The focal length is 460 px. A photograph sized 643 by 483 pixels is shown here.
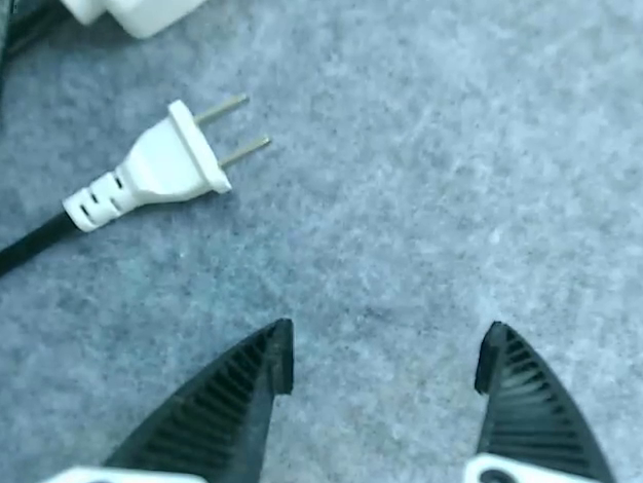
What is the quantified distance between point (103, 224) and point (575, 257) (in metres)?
0.128

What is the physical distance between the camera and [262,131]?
12.6 centimetres

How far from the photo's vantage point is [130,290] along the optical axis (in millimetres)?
122

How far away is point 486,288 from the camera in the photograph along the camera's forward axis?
0.423ft

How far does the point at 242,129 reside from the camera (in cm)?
12.6

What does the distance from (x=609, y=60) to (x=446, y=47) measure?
0.050m

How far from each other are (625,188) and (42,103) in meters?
0.162

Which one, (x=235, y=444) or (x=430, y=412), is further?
(x=430, y=412)

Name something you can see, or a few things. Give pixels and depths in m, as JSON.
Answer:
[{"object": "loose two-prong plug", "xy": [157, 166], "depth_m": 0.114}, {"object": "carpet", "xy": [454, 151], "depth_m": 0.129}]

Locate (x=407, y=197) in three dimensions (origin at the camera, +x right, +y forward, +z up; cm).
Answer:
(2.4, 12.8, 1.2)

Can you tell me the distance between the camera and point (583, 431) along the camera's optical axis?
0.080 m

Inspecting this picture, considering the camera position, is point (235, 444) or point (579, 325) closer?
point (235, 444)

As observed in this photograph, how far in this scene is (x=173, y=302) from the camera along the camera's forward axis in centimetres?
12.3

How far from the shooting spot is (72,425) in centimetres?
12.0

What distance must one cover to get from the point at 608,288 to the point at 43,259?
15.4 cm

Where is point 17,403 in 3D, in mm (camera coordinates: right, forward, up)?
(-77, 119, -41)

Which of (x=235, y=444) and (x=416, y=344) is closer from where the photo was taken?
(x=235, y=444)

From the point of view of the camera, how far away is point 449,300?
0.128 m
